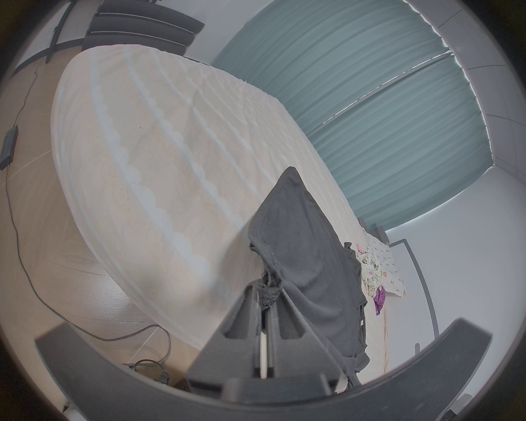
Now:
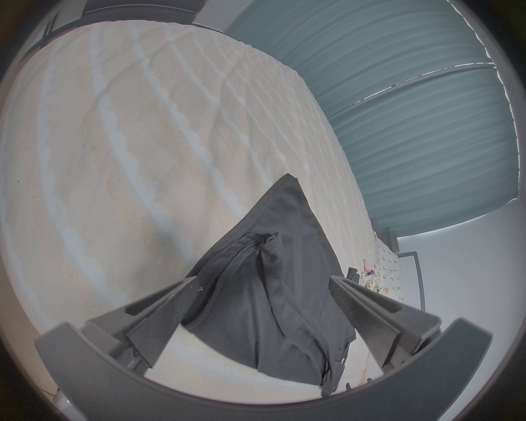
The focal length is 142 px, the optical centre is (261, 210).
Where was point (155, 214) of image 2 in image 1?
[237, 169]
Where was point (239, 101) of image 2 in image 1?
[254, 123]
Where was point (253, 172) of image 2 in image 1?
[272, 162]
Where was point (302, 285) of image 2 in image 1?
[314, 232]
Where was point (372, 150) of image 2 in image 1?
[347, 157]
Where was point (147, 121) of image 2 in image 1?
[220, 127]
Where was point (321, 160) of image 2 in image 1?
[307, 164]
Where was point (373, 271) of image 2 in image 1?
[367, 251]
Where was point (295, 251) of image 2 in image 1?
[304, 209]
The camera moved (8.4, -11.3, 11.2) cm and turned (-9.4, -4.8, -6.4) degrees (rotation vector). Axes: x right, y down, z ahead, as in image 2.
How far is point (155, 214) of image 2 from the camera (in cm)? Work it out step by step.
Match in image 1: (237, 169)
Lens distortion: too large to triangulate
Estimated depth ≈ 11.1 cm
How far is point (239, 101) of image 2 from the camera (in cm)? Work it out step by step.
Match in image 1: (254, 123)
Lens distortion: too large to triangulate
Estimated depth ≈ 23.0 cm
